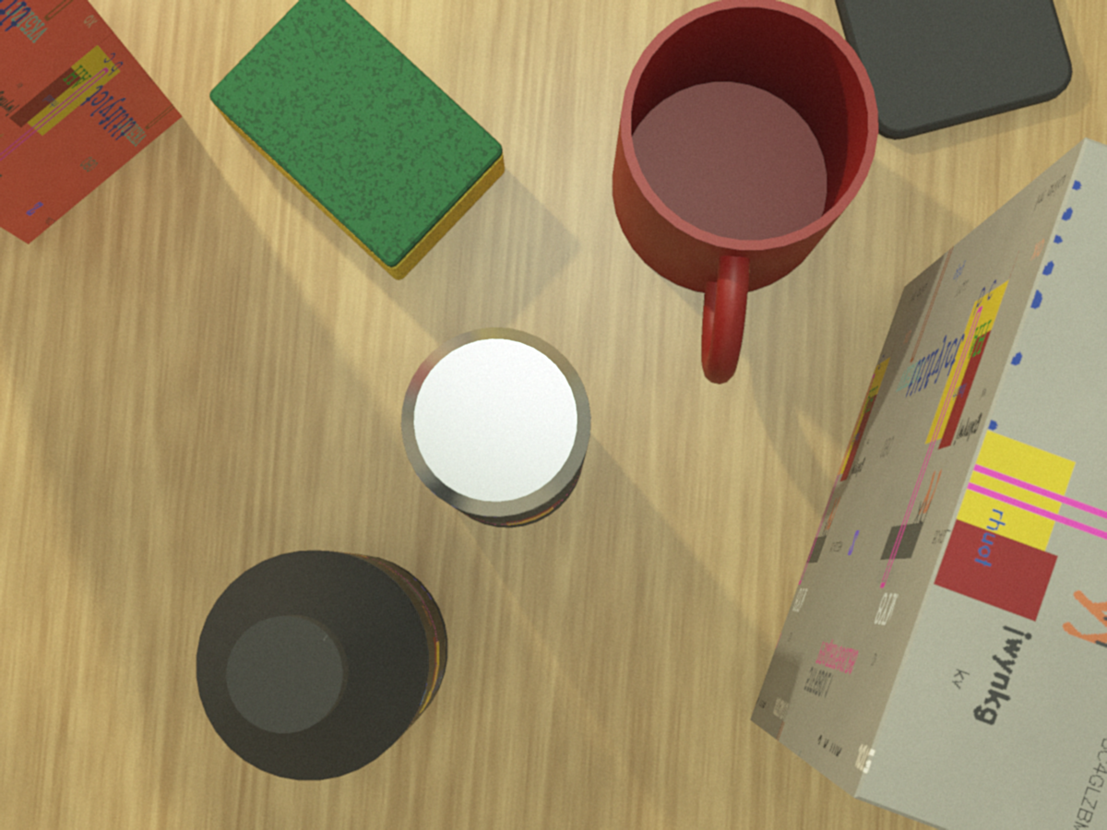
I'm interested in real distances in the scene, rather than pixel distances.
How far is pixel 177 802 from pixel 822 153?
0.318m

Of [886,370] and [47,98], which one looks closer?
[47,98]

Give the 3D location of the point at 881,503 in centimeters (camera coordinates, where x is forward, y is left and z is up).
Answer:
(52.4, -9.3, -2.5)

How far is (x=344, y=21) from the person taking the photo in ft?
2.038

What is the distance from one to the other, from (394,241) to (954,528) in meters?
0.258

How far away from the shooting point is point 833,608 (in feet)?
1.775

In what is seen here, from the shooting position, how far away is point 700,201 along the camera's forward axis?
646 mm

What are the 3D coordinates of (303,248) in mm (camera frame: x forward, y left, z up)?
(649, 88, 59)

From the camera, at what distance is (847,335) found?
64.6 centimetres

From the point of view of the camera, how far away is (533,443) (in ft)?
1.669

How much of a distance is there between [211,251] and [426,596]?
0.482 ft

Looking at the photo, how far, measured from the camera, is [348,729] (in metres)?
0.503

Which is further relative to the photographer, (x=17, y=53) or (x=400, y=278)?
(x=400, y=278)

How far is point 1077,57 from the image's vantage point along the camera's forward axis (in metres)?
0.655

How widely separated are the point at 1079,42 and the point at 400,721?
34.6 centimetres

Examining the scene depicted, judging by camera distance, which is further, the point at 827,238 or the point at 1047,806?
the point at 827,238

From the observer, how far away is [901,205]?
650 mm
